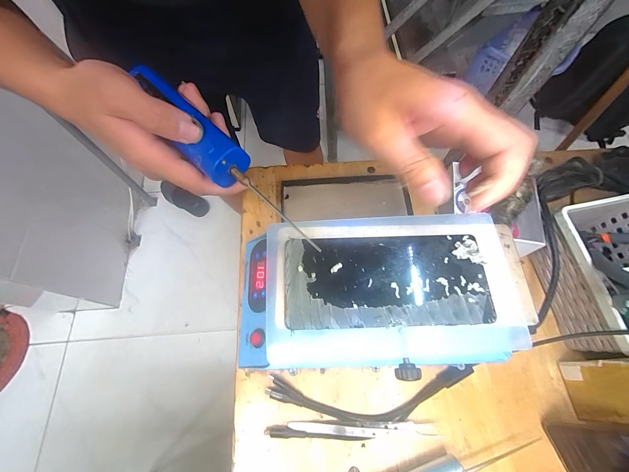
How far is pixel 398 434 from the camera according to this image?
0.284 m

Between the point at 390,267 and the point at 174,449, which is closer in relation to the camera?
the point at 390,267

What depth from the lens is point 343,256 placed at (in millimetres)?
223

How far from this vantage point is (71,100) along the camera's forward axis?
20.9 cm

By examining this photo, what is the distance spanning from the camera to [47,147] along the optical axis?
794 millimetres

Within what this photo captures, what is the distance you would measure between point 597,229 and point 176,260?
115.9 centimetres

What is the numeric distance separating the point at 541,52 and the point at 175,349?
3.626 ft

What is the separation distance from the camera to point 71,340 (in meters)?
0.955

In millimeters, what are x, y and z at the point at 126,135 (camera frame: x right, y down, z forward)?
(-138, -73, 208)

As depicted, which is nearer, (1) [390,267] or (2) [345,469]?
(1) [390,267]

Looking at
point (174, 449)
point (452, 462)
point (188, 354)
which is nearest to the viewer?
point (452, 462)

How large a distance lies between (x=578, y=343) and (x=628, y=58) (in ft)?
4.260

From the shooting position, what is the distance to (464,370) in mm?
293

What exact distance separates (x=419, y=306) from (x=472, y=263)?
0.055m

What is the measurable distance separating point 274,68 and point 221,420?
0.948 metres

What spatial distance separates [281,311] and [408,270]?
0.331 ft

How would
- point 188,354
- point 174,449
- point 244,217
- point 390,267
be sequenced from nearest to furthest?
point 390,267 < point 244,217 < point 174,449 < point 188,354

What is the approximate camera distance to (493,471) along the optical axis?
275 mm

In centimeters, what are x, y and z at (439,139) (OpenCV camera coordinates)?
(8.1, -6.2, 18.3)

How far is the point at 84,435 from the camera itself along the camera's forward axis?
2.773 ft

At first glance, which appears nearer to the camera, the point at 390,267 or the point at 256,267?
the point at 390,267

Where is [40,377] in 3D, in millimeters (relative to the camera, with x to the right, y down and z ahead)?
(-873, 451, 904)

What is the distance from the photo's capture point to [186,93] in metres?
0.250
